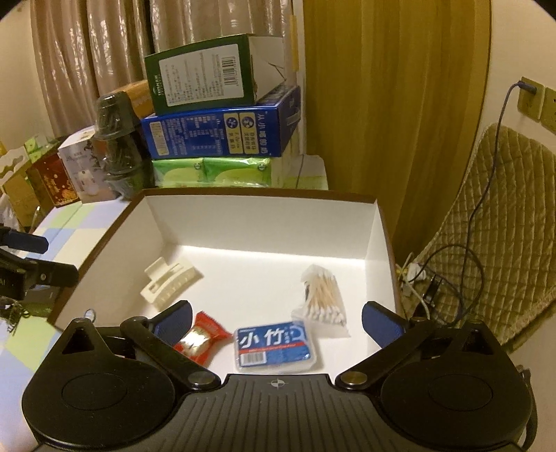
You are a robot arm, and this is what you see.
Q: The blue floss-pick box @ (274, 344) and the spot at pixel (433, 116): distance in centimetres? Digits only.
A: 65.2
Q: At what distance from the camera does the red candy wrapper @ (199, 339) appear in centimetres? Digits only.
A: 27.7
Q: Order the cream hair clip @ (170, 283) and the blue floss-pick box @ (274, 344) by distance to the camera: which is closest?
A: blue floss-pick box
Q: Find the depth of the quilted chair @ (486, 243). Measure in centimetres. Digits only.
A: 46.3
Q: Checking: how far is the spot at pixel (433, 116) from my camera right now in centimetres? Digits only.
A: 52.8
Q: I need the depth offset of the spot at pixel (337, 39) relative to the spot at pixel (190, 65), please. Measure in centimetres. Digits only.
A: 9.4
